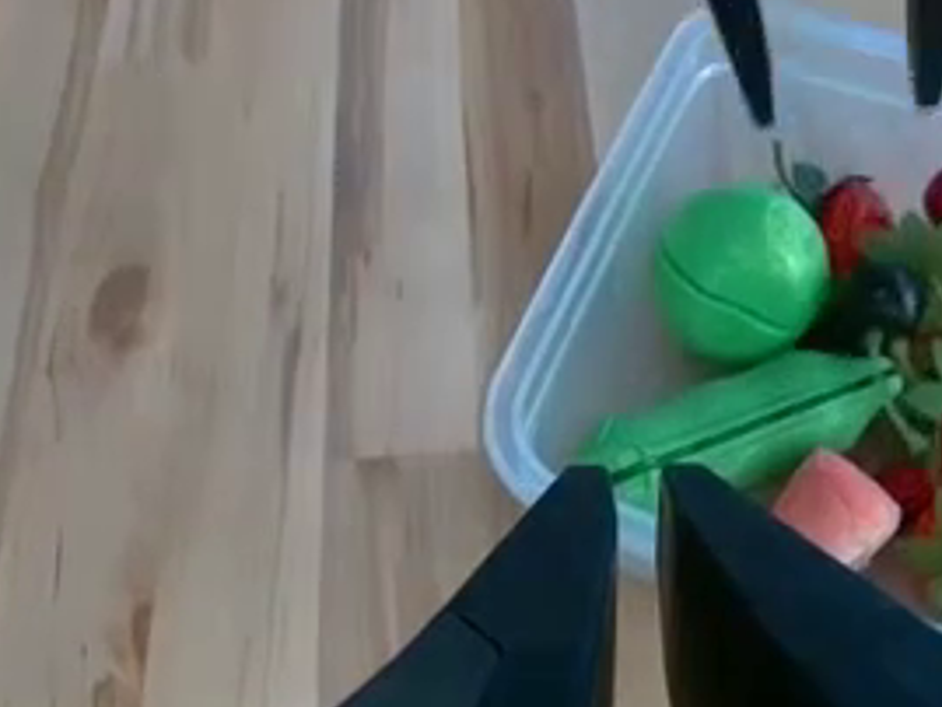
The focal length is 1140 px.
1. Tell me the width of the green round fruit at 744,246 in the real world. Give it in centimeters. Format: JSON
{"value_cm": 5.2}
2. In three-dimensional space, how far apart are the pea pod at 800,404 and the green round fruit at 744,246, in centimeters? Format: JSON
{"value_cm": 5.2}
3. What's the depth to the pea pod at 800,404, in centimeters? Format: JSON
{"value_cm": 32.4}
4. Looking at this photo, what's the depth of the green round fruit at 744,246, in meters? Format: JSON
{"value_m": 0.345}
